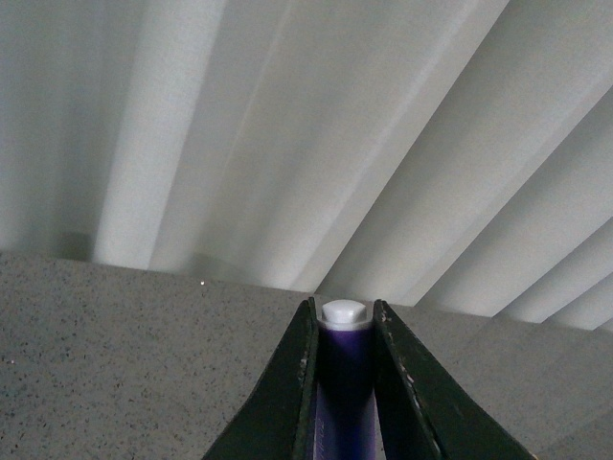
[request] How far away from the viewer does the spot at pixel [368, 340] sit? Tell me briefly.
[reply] Estimated at 3.5 inches.
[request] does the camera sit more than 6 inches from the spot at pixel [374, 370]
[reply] No
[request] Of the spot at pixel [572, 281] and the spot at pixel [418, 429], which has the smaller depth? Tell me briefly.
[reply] Looks like the spot at pixel [418, 429].
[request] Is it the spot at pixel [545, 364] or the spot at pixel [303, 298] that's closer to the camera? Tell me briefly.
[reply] The spot at pixel [303, 298], by the look of it.
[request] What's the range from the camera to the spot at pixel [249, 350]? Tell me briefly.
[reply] 13.6 inches or so.
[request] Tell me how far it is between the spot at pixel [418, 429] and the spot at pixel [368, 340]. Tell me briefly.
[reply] Straight line: 1.1 inches.
